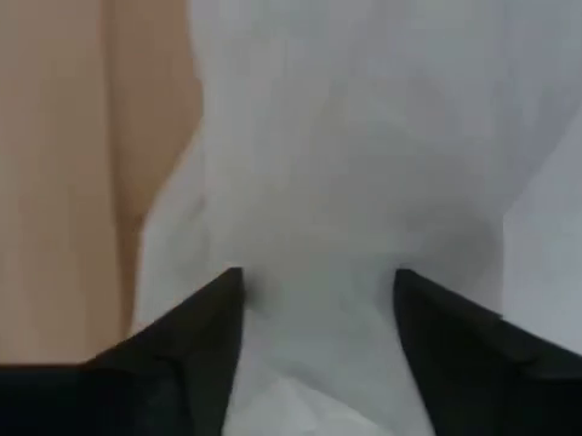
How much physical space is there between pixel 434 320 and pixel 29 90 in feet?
0.545

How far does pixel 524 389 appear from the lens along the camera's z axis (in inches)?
2.25

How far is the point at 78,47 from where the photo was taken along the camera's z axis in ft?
0.496

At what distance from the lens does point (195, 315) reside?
0.248 ft

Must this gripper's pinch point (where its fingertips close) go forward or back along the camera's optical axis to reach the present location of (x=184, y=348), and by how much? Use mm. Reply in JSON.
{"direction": "back", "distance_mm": 46}

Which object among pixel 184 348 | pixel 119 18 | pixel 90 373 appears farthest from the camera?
pixel 119 18

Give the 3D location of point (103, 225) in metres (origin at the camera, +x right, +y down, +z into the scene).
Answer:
(-0.078, 0.003, 0.164)

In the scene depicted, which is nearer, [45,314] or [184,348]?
[184,348]

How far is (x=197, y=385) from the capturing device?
0.066 meters

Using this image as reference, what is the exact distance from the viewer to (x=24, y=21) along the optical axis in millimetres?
148

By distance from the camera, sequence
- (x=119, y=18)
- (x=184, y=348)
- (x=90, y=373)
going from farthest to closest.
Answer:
(x=119, y=18)
(x=184, y=348)
(x=90, y=373)

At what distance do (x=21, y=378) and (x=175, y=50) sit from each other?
145mm

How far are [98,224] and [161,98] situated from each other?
5.8 centimetres

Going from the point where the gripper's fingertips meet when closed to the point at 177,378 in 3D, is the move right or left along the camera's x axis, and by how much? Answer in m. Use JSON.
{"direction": "left", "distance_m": 0.027}

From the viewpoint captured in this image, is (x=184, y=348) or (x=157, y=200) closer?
(x=184, y=348)

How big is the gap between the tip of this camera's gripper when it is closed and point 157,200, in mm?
87

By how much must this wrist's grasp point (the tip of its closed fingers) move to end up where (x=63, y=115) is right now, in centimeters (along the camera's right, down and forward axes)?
(-10.1, -6.1, 4.6)

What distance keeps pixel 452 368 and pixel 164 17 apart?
154 millimetres

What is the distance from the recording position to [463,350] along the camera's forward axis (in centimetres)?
7.2

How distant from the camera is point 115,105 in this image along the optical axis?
0.156 m

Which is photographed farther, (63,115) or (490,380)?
(63,115)

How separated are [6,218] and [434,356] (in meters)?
0.169

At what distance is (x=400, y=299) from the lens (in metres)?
0.101

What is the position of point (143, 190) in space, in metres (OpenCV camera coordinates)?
(-0.061, -0.011, 0.162)

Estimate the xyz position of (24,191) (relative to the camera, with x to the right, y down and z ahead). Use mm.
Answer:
(-109, -11, 159)

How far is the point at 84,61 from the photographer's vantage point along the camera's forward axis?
0.152 metres

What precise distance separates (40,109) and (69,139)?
15mm
